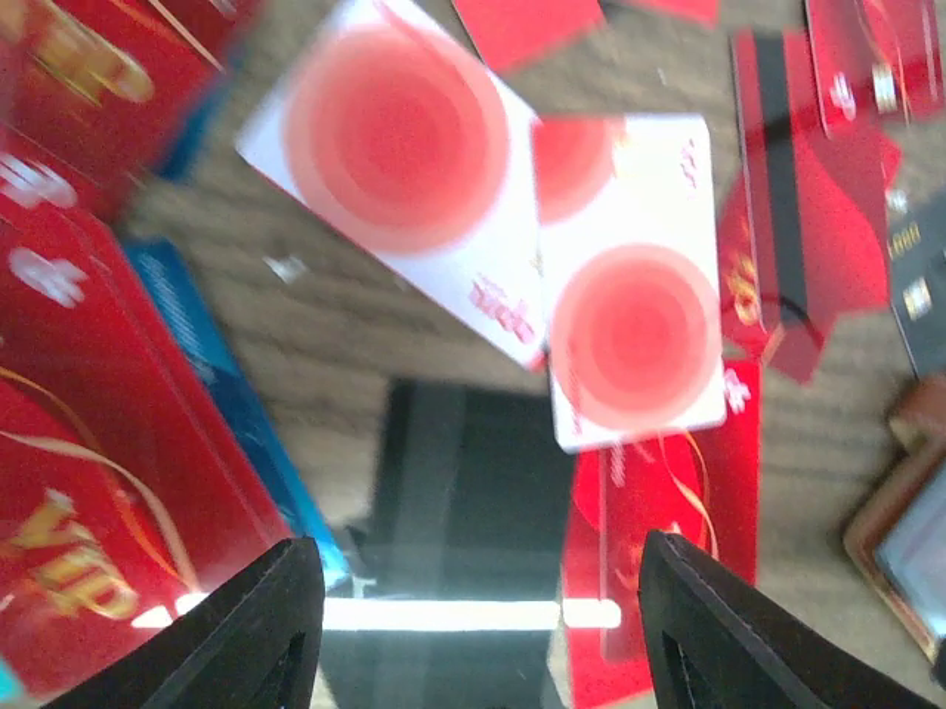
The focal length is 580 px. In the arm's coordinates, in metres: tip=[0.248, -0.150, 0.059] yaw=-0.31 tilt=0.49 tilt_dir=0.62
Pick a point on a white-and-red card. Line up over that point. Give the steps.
White-and-red card: pixel (625, 183)
Going straight down, the gripper lands at: (419, 490)
Gap right in the image ≈ 0.058 m
Gap up in the image ≈ 0.078 m
Image right, in the arm's axes = (cos(yaw), sin(yaw)) = (cos(-0.31), sin(-0.31)) = (0.952, -0.305)
Image up, in the arm's axes = (-sin(yaw), cos(yaw)) = (0.305, 0.952)
Move = gap right × image right + gap up × image up = 0.058 × (0.952, -0.305) + 0.078 × (0.305, 0.952) = (0.079, 0.057) m
Target = tip + move = (0.248, -0.150) + (0.079, 0.057) = (0.327, -0.093) m
Length of the move = √(0.079² + 0.057²) = 0.097 m
Lined up before the move (within 0.02 m)? 0.097 ≥ 0.02, so no
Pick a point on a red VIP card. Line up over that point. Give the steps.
Red VIP card: pixel (816, 188)
Going straight down, the gripper lands at: (419, 490)
Gap right in the image ≈ 0.125 m
Gap up in the image ≈ 0.082 m
Image right, in the arm's axes = (cos(yaw), sin(yaw)) = (cos(-0.31), sin(-0.31)) = (0.952, -0.305)
Image up, in the arm's axes = (-sin(yaw), cos(yaw)) = (0.305, 0.952)
Move = gap right × image right + gap up × image up = 0.125 × (0.952, -0.305) + 0.082 × (0.305, 0.952) = (0.144, 0.040) m
Target = tip + move = (0.248, -0.150) + (0.144, 0.040) = (0.392, -0.110) m
Length of the move = √(0.144² + 0.040²) = 0.149 m
Lined up before the move (within 0.02 m)? 0.149 ≥ 0.02, so no
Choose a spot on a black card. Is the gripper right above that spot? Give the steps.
Black card: pixel (918, 237)
Going straight down, the gripper lands at: (419, 490)
Gap right in the image ≈ 0.170 m
Gap up in the image ≈ 0.069 m
Image right, in the arm's axes = (cos(yaw), sin(yaw)) = (cos(-0.31), sin(-0.31)) = (0.952, -0.305)
Image up, in the arm's axes = (-sin(yaw), cos(yaw)) = (0.305, 0.952)
Move = gap right × image right + gap up × image up = 0.170 × (0.952, -0.305) + 0.069 × (0.305, 0.952) = (0.183, 0.014) m
Target = tip + move = (0.248, -0.150) + (0.183, 0.014) = (0.431, -0.136) m
Length of the move = √(0.183² + 0.014²) = 0.184 m
Lined up (within 0.02 m)? 0.184 ≥ 0.02, so no
